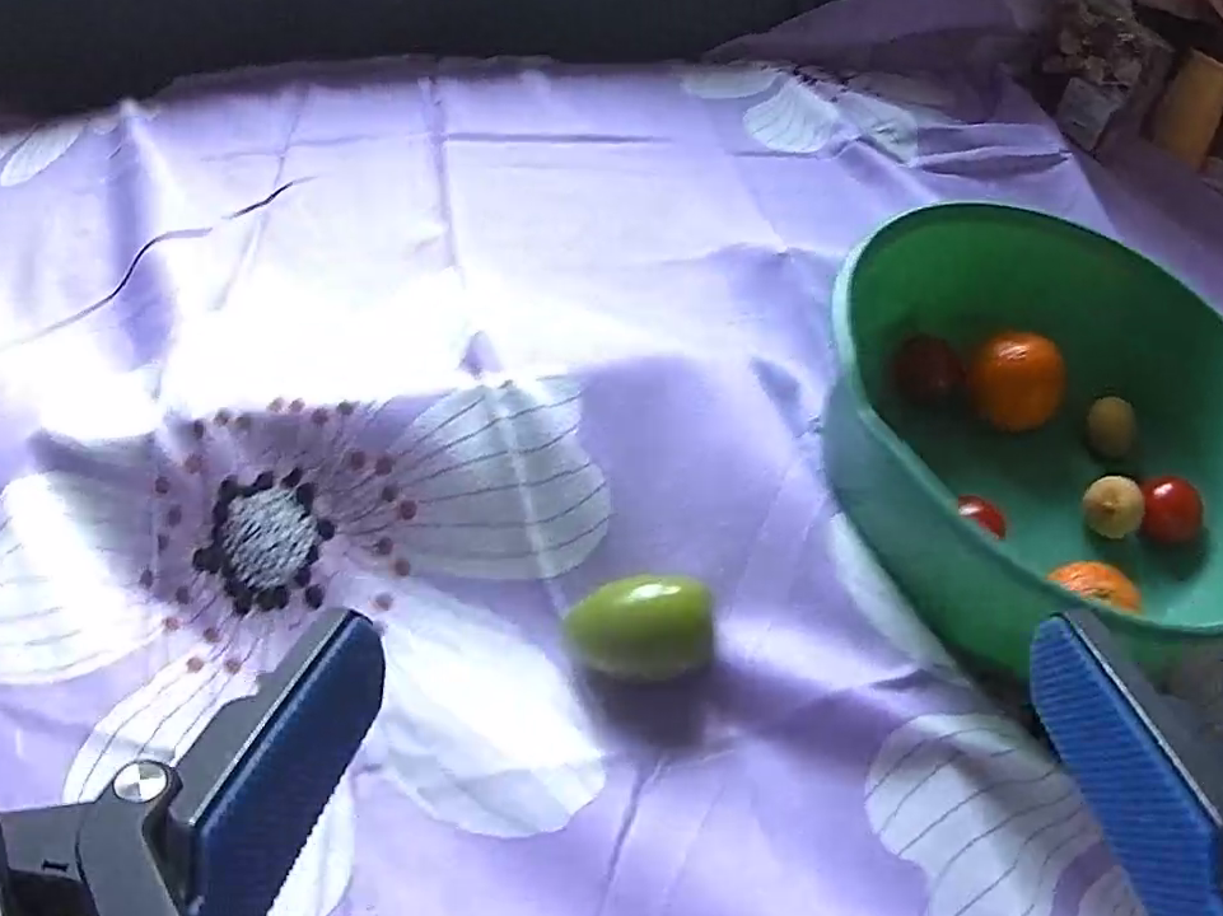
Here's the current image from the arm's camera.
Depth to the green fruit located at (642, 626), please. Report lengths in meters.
0.213 meters
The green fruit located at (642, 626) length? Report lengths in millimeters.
44 millimeters
